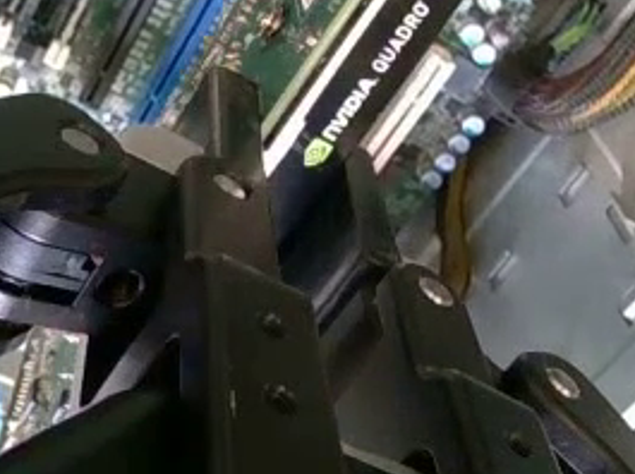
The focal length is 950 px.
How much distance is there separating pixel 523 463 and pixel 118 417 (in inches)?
1.50

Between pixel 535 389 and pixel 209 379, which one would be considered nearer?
pixel 209 379

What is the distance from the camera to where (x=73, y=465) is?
0.074m

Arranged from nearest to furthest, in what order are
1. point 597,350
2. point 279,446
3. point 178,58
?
1. point 279,446
2. point 597,350
3. point 178,58

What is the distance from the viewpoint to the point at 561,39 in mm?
309

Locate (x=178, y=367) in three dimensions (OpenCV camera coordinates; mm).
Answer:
(-13, 12, 90)

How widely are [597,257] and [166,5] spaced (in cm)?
16.6

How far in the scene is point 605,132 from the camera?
306mm

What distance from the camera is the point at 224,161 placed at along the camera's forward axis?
12.2cm

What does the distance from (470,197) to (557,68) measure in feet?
0.233

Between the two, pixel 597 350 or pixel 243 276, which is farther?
pixel 597 350

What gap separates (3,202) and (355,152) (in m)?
0.064

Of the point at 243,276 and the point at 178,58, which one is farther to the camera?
the point at 178,58

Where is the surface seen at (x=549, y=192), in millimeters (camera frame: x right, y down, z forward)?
(77, -15, 322)

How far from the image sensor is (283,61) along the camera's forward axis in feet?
0.468

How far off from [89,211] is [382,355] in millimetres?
40

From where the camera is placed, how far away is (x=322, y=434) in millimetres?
81

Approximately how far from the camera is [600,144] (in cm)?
30.7

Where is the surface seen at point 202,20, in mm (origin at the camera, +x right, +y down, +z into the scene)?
(-41, -76, 329)

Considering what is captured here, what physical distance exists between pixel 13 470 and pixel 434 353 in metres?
0.058

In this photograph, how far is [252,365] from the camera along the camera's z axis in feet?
0.276

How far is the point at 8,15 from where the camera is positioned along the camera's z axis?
12.28 inches

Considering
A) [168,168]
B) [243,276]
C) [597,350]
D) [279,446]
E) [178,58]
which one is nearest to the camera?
[279,446]
